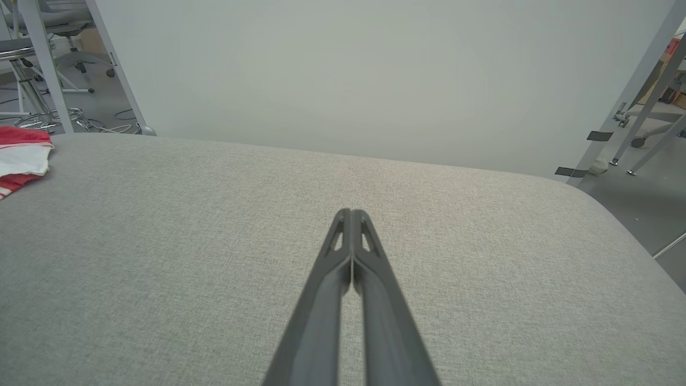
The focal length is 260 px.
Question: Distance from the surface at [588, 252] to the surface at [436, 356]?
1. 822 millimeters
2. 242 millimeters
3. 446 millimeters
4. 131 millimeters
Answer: 2

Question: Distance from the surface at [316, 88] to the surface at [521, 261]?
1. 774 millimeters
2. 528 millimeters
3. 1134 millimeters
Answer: 2

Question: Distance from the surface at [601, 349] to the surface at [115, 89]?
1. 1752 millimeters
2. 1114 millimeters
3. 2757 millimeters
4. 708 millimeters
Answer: 3

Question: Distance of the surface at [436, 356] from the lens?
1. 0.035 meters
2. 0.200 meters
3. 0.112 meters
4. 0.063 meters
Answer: 2

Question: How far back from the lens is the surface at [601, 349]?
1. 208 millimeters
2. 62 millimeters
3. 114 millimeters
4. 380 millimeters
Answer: 1

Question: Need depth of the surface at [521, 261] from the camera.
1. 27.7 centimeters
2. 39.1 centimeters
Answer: 1

